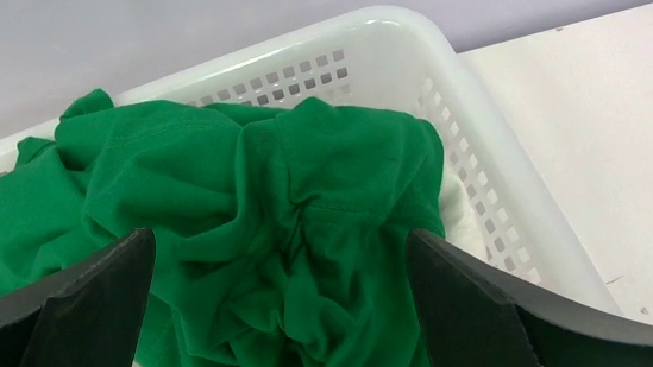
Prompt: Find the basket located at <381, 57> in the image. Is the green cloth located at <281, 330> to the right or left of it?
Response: Left

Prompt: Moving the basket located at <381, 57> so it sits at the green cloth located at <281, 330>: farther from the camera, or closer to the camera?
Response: Closer

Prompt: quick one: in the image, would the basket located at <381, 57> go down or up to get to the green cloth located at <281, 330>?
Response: Down

